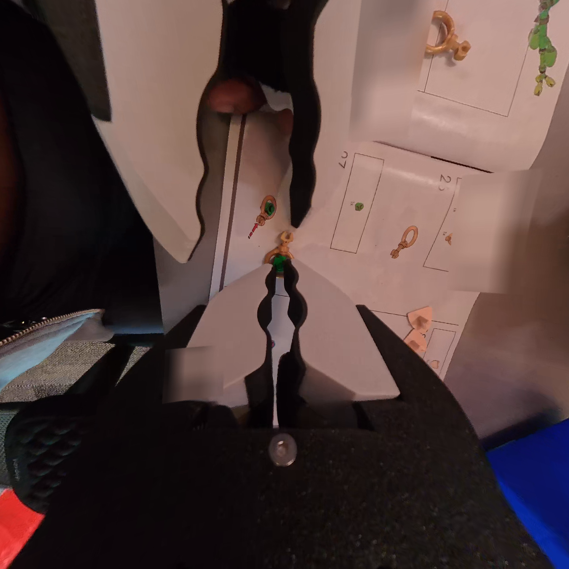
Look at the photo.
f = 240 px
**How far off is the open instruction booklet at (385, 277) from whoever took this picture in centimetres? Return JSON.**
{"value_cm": 15.7}

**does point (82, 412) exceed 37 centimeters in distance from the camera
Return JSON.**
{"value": false}

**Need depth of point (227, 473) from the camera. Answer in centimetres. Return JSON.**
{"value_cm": 4.6}

